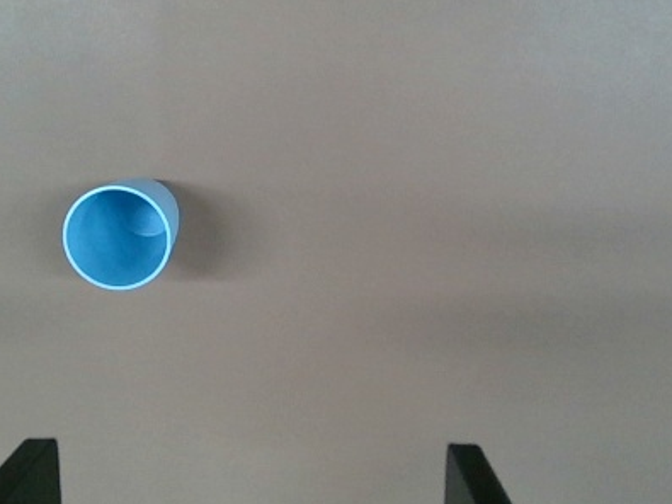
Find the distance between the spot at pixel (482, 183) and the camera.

23.0 inches

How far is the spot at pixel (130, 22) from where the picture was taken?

20.8 inches

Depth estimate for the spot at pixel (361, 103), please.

22.0 inches

